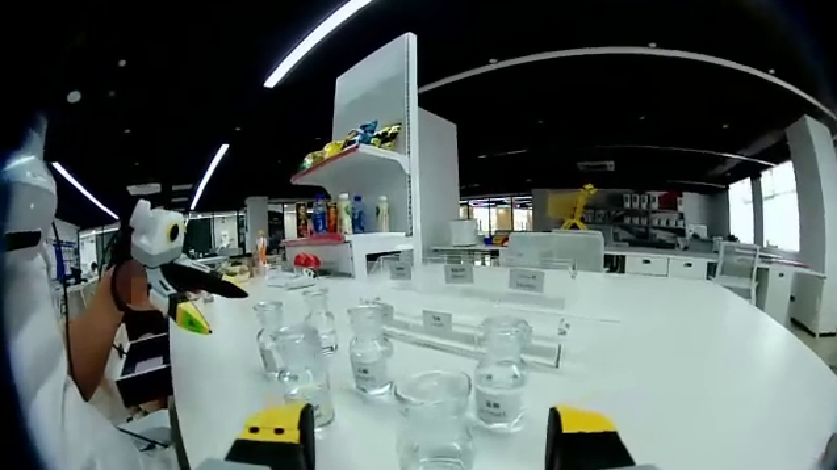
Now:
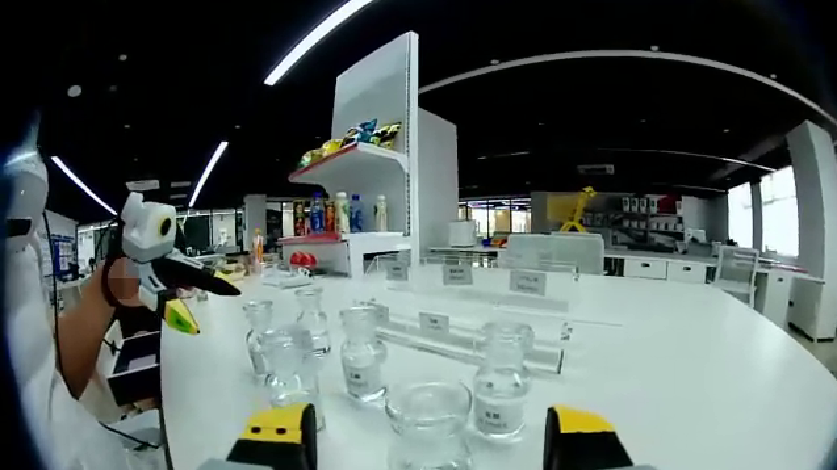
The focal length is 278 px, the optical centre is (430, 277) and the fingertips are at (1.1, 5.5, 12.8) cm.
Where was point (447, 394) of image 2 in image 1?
[450, 381]
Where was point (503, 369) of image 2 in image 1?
[502, 361]
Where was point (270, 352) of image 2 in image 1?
[283, 348]
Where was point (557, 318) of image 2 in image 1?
[555, 314]
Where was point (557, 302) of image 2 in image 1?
[555, 299]
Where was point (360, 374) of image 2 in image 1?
[368, 369]
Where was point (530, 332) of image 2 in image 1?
[526, 327]
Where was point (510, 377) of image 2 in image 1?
[508, 369]
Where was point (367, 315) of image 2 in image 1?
[373, 313]
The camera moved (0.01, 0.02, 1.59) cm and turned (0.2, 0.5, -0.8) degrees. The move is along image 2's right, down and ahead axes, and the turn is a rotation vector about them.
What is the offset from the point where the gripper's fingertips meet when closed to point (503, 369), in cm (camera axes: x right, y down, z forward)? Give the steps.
In image 1: (502, 361)
Lens distortion: small
Without the rotation = (502, 361) rotated by (-0.2, -0.5, 0.8) degrees = (498, 363)
Shift in y = 363 − 369 = -6 px, too small to triangulate
Estimated depth ≈ 19.1 cm
Right of the camera ≈ 5.4 cm
Down from the camera ≈ 6.8 cm
Offset = (right, down, depth) − fingertips = (5.4, 6.8, 19.1) − (1.1, 5.5, 12.8) = (4.3, 1.3, 6.3) cm
Would closing now pinch that exact spot? no
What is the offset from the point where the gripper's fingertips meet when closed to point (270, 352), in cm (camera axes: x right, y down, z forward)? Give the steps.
In image 1: (283, 348)
Lens distortion: too large to triangulate
Estimated depth ≈ 17.4 cm
Right of the camera ≈ -11.8 cm
Down from the camera ≈ 5.5 cm
Offset = (right, down, depth) − fingertips = (-11.8, 5.5, 17.4) − (1.1, 5.5, 12.8) = (-12.9, 0.0, 4.6) cm
Would closing now pinch that exact spot? no
